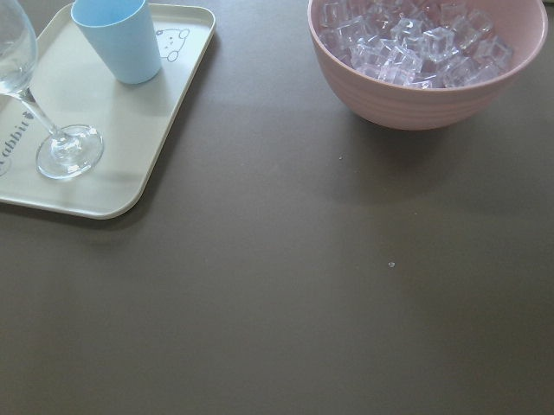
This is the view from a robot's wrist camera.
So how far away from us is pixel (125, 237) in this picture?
Around 36.3 centimeters
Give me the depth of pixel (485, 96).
Around 31.1 centimeters
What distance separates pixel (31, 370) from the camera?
Around 31.1 centimeters
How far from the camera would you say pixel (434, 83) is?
Around 35.7 centimeters
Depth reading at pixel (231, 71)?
Around 46.0 centimeters
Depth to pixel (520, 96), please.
Around 41.2 centimeters
